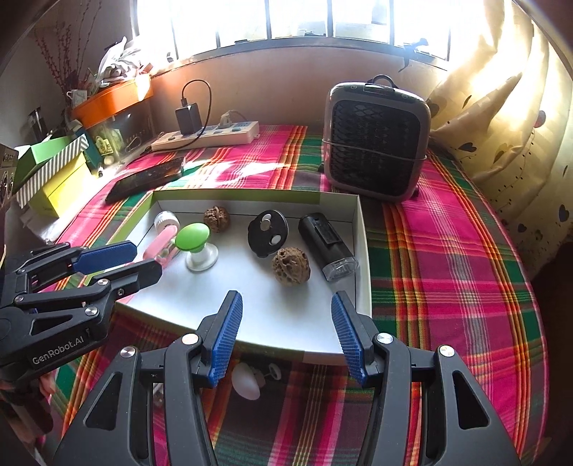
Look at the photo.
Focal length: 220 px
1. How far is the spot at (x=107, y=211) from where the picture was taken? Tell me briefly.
The depth of the spot at (x=107, y=211) is 28.2 cm.
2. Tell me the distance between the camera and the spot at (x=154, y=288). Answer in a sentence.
Judging by eye, the spot at (x=154, y=288) is 17.9 cm from the camera.
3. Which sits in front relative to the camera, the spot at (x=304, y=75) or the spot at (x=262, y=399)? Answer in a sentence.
Between the spot at (x=304, y=75) and the spot at (x=262, y=399), the lens is nearest to the spot at (x=262, y=399).
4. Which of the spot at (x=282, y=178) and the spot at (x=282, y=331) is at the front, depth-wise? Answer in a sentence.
Between the spot at (x=282, y=178) and the spot at (x=282, y=331), the one that comes first in depth is the spot at (x=282, y=331).
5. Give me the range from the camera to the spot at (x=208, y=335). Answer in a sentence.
The range from the camera to the spot at (x=208, y=335) is 7.8 cm.
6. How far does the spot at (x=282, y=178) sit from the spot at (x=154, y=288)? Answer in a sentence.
Measured point to point, the spot at (x=154, y=288) and the spot at (x=282, y=178) are 20.8 cm apart.
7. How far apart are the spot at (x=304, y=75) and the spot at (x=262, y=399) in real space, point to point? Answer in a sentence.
The actual distance between the spot at (x=304, y=75) and the spot at (x=262, y=399) is close to 55.5 cm.
